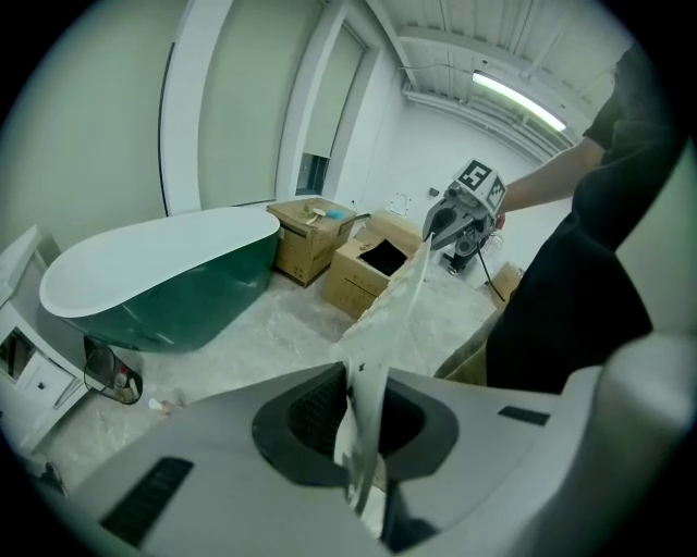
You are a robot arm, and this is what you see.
> Estimate the true distance between point [205, 198] and point [351, 183]. I need it in metres. Return JSON.
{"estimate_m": 2.23}
> how far away is point [419, 307] from point [462, 152]
I need it in metres. Return JSON.
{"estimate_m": 3.28}
> i need the depth for point [464, 319]
I need it in metres. Return JSON.
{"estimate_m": 1.87}
> Point [205, 198] and point [462, 152]: which of them is farther from the lens? Return JSON.
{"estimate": "point [462, 152]"}
> Which is the more faraway one, point [400, 184] or point [351, 183]? Return JSON.
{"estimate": "point [400, 184]"}
> distance from point [464, 319] to point [361, 289]? I need it in metres. Return JSON.
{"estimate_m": 1.68}
> nearer the camera? point [419, 307] or point [361, 289]
Return JSON.
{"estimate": "point [361, 289]"}
